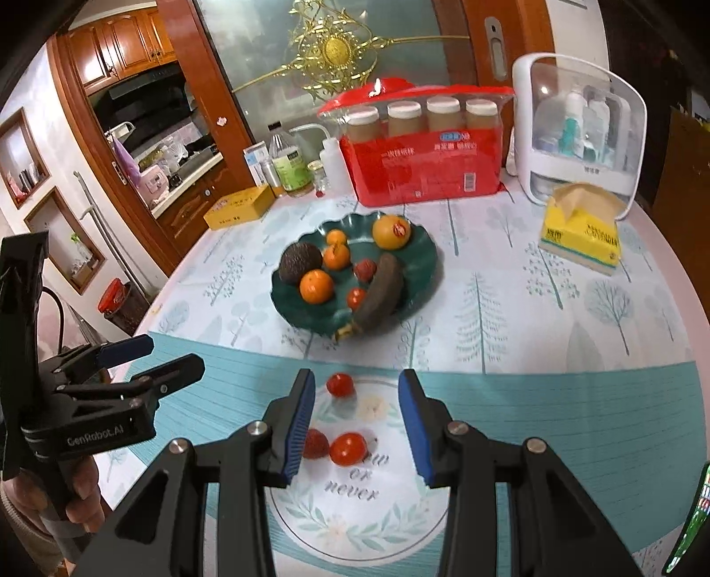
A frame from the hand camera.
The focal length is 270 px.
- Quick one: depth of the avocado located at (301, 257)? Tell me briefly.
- The camera sees the avocado located at (301, 257) at a depth of 372 millimetres.
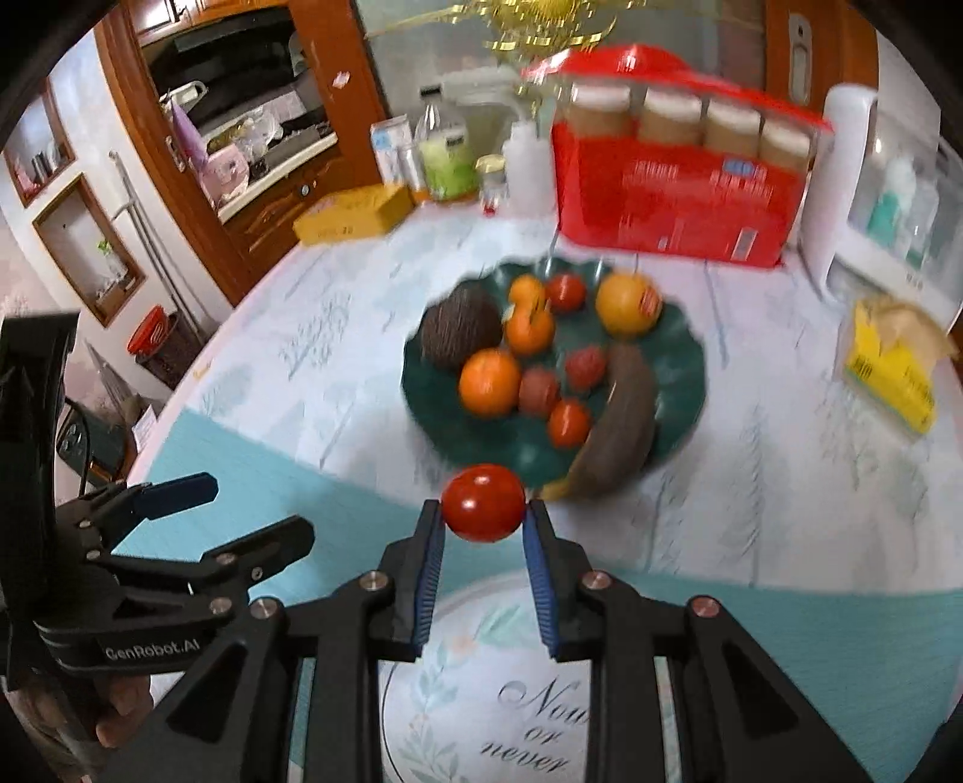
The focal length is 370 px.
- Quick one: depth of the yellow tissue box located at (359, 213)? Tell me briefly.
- The camera sees the yellow tissue box located at (359, 213) at a depth of 453 millimetres.
